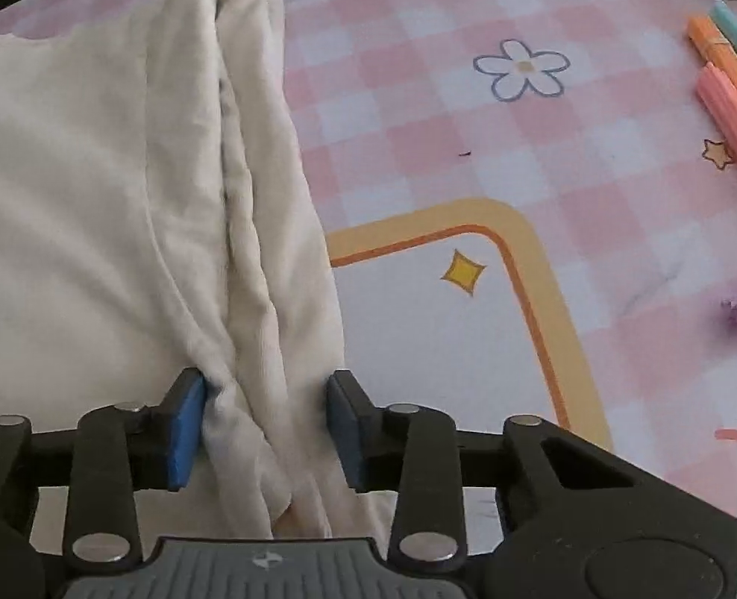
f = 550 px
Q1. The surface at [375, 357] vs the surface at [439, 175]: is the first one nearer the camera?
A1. yes

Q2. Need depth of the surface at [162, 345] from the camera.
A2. Somewhere near 15.7 centimeters.

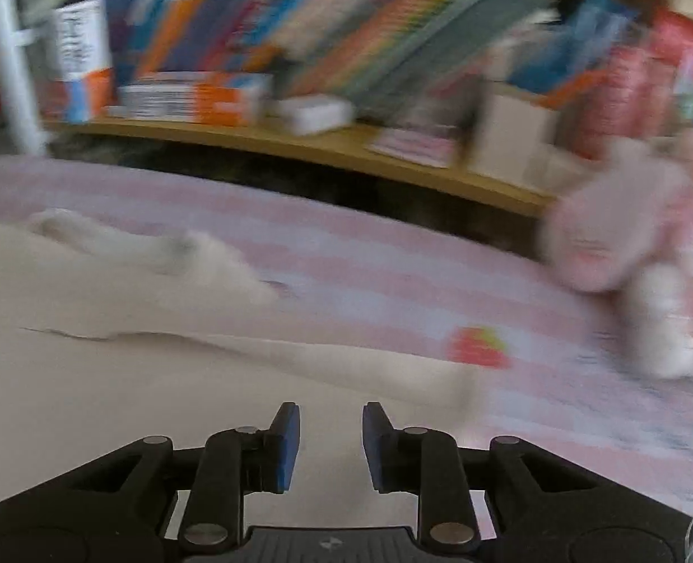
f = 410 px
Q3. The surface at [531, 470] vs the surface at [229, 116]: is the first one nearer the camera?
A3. yes

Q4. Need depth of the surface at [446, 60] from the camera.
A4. Somewhere near 32.2 centimeters.

